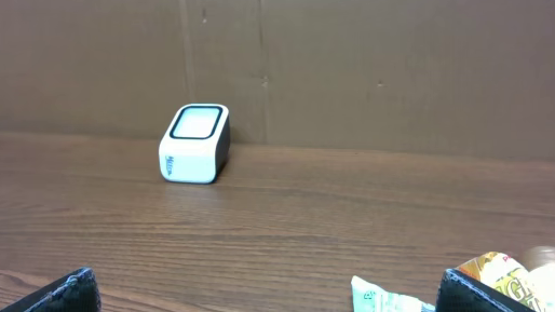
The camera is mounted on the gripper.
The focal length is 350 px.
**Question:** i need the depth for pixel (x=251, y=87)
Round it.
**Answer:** about 25 inches

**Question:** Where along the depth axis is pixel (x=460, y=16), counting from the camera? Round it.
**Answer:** about 20 inches

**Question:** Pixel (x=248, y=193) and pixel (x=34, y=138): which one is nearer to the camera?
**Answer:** pixel (x=248, y=193)

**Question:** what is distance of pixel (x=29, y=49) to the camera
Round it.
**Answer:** about 28 inches

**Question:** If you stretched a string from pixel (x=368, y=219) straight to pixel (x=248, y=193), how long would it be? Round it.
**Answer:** about 7 inches

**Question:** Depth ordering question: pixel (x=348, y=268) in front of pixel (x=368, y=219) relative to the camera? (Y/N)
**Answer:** Y

